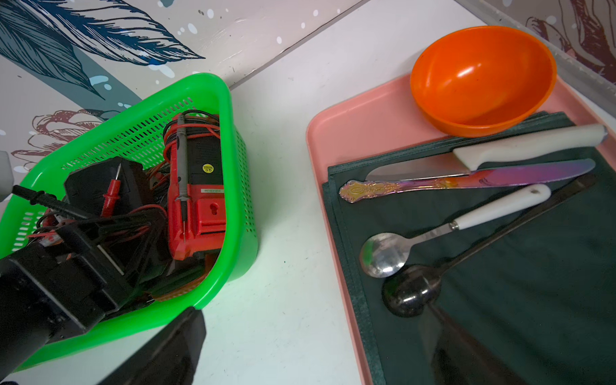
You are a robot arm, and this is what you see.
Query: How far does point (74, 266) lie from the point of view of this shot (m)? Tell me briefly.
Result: Seen from the camera, point (74, 266) lies at a depth of 0.162 metres.
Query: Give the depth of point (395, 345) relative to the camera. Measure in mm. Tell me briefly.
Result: In this image, the depth of point (395, 345) is roughly 203 millimetres.
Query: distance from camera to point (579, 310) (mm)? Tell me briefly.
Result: The estimated depth of point (579, 310) from the camera is 168 millimetres.
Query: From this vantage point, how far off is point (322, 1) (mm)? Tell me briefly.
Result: Looking through the camera, point (322, 1) is about 407 millimetres away.
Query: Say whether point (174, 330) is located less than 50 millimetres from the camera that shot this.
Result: No
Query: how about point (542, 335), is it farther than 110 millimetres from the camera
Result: Yes
